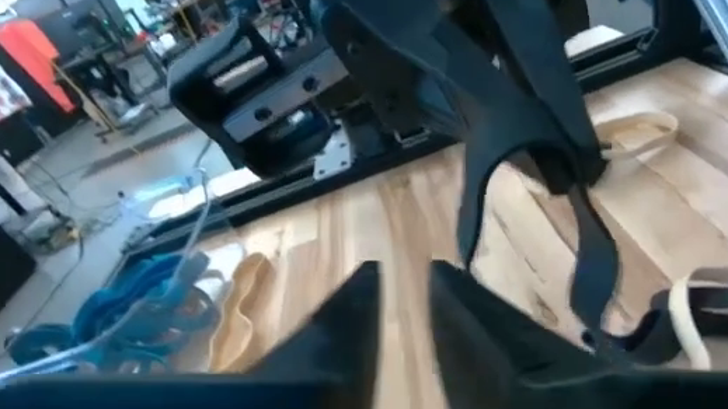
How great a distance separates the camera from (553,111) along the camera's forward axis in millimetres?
92

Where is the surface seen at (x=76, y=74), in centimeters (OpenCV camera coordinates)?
(-291.6, -131.5, 458.8)

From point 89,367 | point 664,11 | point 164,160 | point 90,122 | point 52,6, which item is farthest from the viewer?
point 90,122

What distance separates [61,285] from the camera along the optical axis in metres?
2.863

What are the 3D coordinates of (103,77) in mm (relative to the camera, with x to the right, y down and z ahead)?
(-2715, -1321, 4713)

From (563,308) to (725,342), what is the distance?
88mm

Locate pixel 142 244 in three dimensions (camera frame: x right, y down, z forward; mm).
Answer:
(-303, 55, 622)

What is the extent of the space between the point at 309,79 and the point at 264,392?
13.3cm

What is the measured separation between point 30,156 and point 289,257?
191.22 inches

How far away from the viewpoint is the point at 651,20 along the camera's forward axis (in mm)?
502

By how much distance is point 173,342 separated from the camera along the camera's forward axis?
1.366ft

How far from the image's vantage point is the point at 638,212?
0.347 meters

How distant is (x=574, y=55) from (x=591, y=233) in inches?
21.13

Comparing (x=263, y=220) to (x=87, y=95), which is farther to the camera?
(x=87, y=95)

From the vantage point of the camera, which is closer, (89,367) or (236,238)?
(89,367)

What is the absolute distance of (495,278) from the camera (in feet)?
1.155

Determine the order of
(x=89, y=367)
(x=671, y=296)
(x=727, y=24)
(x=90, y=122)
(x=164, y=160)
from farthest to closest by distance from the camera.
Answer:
(x=90, y=122) > (x=164, y=160) > (x=727, y=24) > (x=89, y=367) > (x=671, y=296)

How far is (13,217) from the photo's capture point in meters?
3.764

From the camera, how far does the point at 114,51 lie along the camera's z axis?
4.672m

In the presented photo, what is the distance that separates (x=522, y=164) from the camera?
4.02 inches

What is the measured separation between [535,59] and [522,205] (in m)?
0.329

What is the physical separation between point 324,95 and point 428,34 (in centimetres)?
5.6

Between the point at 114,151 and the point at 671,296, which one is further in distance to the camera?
the point at 114,151
